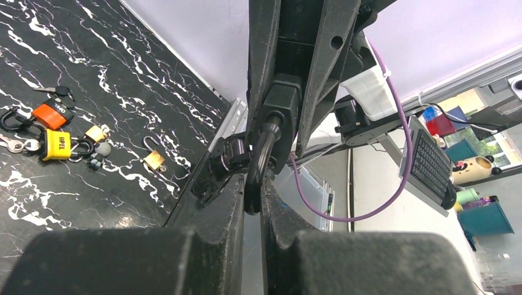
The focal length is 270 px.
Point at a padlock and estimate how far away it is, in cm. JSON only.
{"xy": [154, 160], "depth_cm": 56.9}
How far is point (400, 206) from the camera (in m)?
2.530
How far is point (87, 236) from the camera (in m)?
0.033
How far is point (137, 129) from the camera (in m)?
0.578
